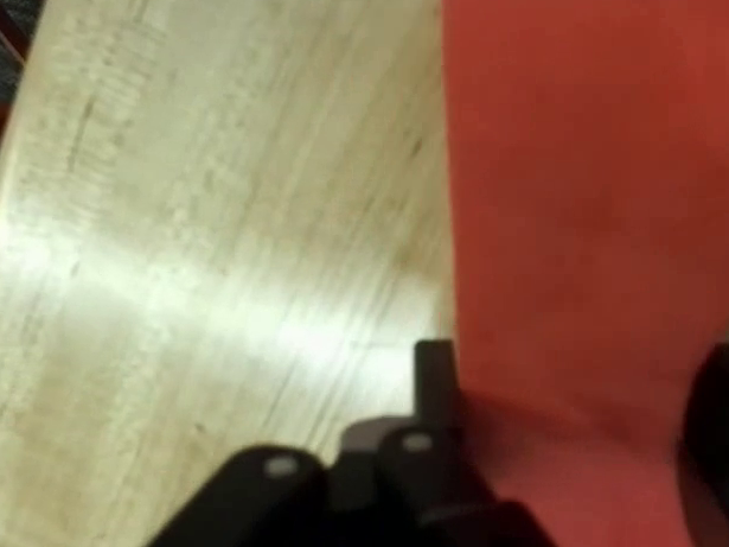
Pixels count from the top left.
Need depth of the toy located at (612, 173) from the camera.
127 mm
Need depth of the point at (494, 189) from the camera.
130 mm
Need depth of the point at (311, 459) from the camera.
118 mm
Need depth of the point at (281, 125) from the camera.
163 mm
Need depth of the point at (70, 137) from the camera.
174 mm
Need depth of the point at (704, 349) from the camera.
135 mm
